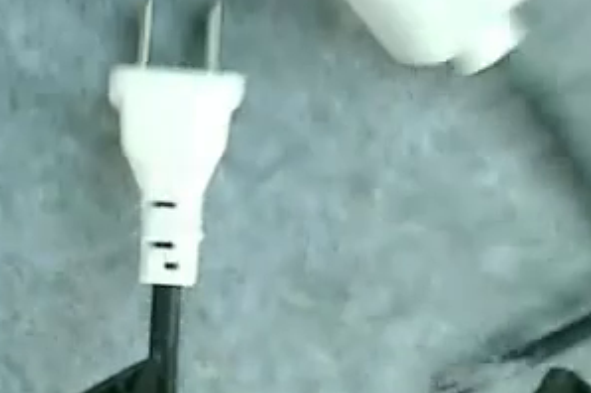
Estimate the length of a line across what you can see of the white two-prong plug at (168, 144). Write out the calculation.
Actual size ≈ 1.9 cm
Edge pixels: (121, 144), (227, 144)
Size in the image = 227 − 121 = 106 px
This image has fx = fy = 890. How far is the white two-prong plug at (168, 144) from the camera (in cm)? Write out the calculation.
Depth = focal length × actual size ÷ size in the image = 890 × 1.9 ÷ 106 = 16.0 cm
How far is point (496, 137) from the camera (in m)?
0.18
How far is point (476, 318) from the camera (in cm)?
18.4
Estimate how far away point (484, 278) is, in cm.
18.3
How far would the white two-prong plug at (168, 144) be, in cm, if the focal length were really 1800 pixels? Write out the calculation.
Depth = focal length × actual size ÷ size in the image = 1800 × 1.9 ÷ 106 = 32.3 cm
